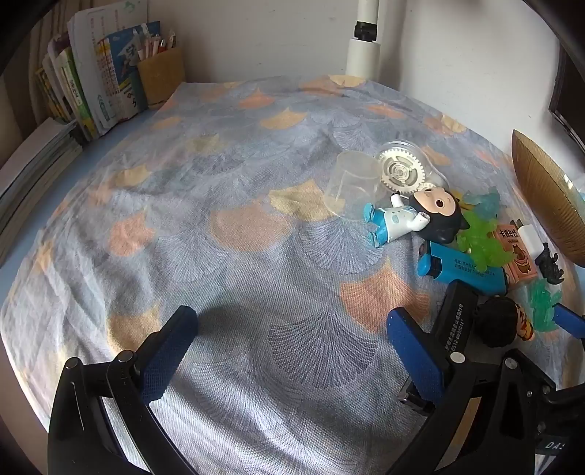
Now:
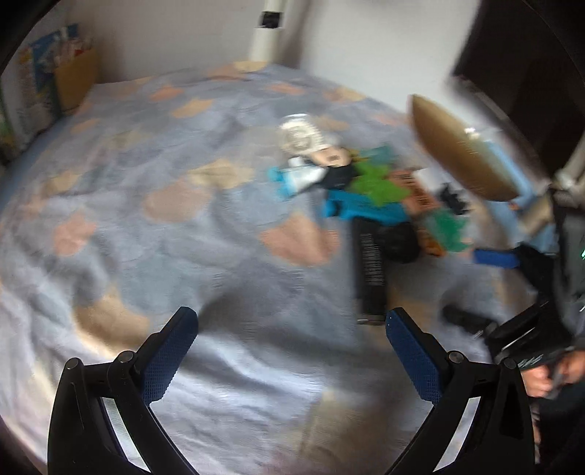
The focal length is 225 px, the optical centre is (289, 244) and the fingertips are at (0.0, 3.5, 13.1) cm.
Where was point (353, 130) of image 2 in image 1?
[454, 166]
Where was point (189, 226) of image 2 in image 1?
[257, 259]
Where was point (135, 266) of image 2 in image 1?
[186, 290]
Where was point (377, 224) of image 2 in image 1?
[473, 292]
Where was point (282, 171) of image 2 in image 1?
[377, 210]
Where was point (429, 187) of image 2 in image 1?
[531, 249]
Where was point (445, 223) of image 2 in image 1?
[540, 296]
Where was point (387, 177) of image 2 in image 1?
[492, 234]
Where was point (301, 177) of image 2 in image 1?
[398, 220]
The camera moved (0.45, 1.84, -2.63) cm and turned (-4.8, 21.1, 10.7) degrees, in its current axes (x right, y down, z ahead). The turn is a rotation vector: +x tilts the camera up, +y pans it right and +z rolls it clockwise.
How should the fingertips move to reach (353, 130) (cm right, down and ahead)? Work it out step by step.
In image 1: (454, 166)
Lens distortion: too large to triangulate
Estimated depth ≈ 27.5 cm
Right of the camera ≈ 8.8 cm
Down from the camera ≈ -15.8 cm
Offset = (right, down, depth) - fingertips = (8.8, -15.8, 27.5) - (0.0, 3.5, 13.1) = (8.8, -19.3, 14.4) cm
Would the fingertips close on that exact spot? no
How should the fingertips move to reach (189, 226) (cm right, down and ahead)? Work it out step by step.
In image 1: (257, 259)
Lens distortion: small
Without the rotation = (257, 259) rotated by (4.8, -21.1, -10.7) degrees = (166, 256)
Shift in y = 256 - 226 = 30 px
Pixels from centre = 256 - 244 = 12 px
Depth = (focal length * move down - pixels from centre * move ahead) / shift = (225 * 1.84 - 12 * (-2.63)) / 30 = (414 - (-31.56)) / 30 = 445.56 / 30 = 14.9 cm
Right of the camera ≈ -7.2 cm
Down from the camera ≈ -1.2 cm
Offset = (right, down, depth) - fingertips = (-7.2, -1.2, 14.9) - (0.0, 3.5, 13.1) = (-7.2, -4.7, 1.8) cm
Would the fingertips close on that exact spot? no
